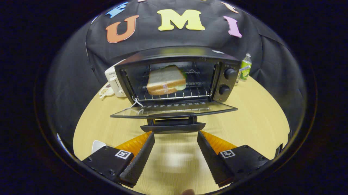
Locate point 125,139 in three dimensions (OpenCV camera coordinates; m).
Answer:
(-0.153, 0.141, 0.199)

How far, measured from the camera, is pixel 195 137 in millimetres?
212

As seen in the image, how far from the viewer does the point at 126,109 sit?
290mm

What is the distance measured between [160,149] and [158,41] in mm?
700

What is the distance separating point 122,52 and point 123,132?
0.65 m

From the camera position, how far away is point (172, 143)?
20.0 cm

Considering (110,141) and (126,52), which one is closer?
(110,141)

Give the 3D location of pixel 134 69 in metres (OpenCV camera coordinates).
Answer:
(-0.141, -0.112, 0.254)

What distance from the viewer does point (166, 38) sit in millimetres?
480

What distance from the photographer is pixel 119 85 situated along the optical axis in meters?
0.30

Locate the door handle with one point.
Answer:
[173, 127]

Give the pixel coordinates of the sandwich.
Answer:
(166,80)

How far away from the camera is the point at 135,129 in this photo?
0.23m

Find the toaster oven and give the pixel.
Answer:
[176, 76]

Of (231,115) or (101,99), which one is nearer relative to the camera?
(231,115)

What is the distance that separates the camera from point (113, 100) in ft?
1.13

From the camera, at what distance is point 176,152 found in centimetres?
17.7

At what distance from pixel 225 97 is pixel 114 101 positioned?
0.46 meters

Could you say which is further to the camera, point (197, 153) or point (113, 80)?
point (113, 80)

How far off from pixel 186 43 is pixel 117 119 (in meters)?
0.68
